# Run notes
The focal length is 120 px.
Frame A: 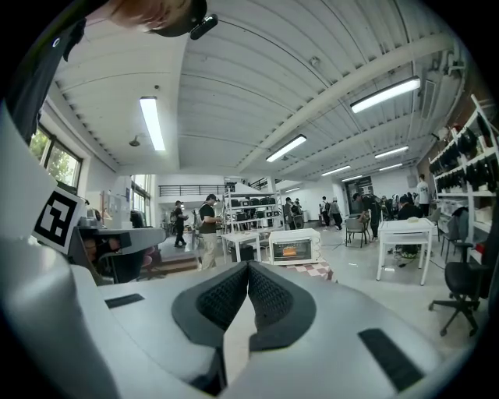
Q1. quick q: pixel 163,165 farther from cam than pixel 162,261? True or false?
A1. True

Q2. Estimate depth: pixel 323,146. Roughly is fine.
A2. 3.0 meters

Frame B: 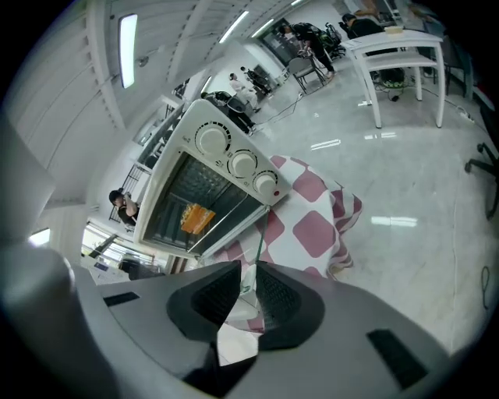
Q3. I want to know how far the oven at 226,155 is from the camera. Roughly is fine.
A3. 0.2 meters

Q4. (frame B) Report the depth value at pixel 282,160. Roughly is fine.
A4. 0.4 meters

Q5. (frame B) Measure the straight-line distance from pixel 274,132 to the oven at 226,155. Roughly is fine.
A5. 2.4 meters

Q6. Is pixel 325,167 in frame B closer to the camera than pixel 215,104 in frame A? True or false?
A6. True

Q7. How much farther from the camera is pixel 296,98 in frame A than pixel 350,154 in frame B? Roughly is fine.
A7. 0.6 meters

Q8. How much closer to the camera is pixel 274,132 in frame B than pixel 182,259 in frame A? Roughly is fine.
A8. 0.5 meters

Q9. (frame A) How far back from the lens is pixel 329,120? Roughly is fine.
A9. 1.9 meters

